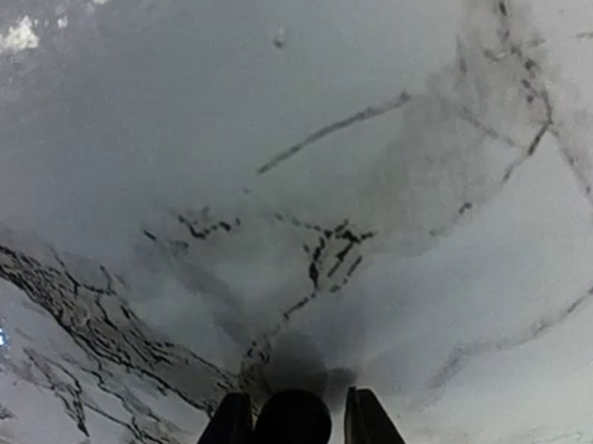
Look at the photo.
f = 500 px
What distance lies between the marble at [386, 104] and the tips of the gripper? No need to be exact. 7 cm
